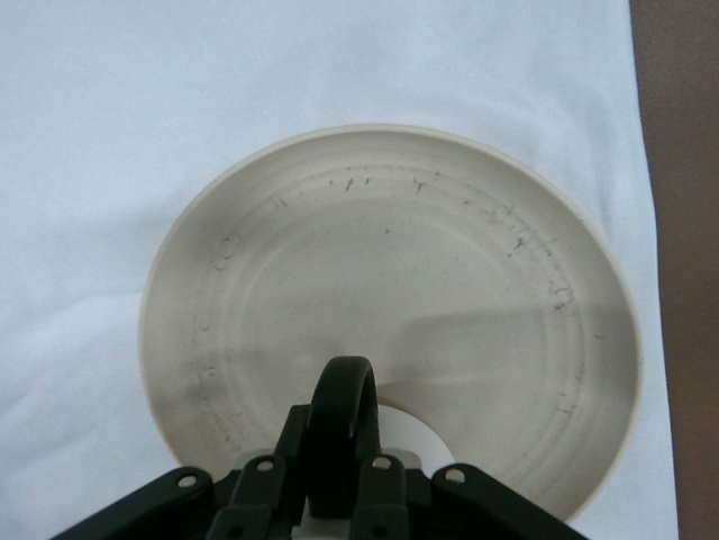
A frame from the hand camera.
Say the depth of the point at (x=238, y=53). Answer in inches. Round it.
Somewhere near 8 inches.

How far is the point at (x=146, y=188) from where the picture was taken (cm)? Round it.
21 centimeters, roughly.

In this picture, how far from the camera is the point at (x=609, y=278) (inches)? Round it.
Depth: 8 inches.

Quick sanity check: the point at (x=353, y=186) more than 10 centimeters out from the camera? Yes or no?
yes

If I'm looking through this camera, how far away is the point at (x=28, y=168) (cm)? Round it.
Its depth is about 22 centimeters.

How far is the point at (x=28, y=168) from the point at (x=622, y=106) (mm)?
Around 282 millimeters.

